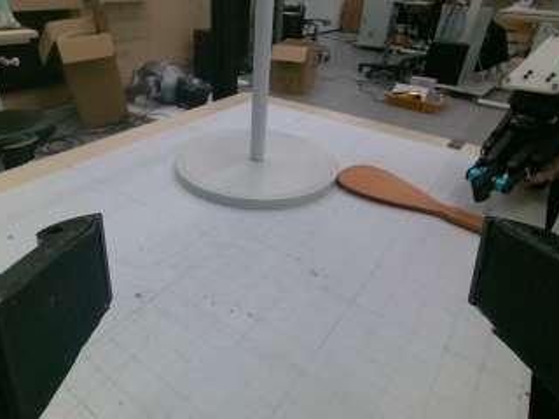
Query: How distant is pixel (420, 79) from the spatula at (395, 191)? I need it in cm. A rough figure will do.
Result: Around 294 centimeters.
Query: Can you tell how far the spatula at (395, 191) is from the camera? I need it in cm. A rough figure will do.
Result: Around 46 centimeters.
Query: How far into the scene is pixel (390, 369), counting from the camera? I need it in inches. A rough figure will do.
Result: Around 10 inches.
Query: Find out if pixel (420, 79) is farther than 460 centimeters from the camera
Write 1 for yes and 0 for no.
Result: 0
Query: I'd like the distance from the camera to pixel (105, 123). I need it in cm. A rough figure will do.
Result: Around 219 centimeters.
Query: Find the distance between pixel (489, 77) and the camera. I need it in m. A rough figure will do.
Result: Around 3.63 meters.
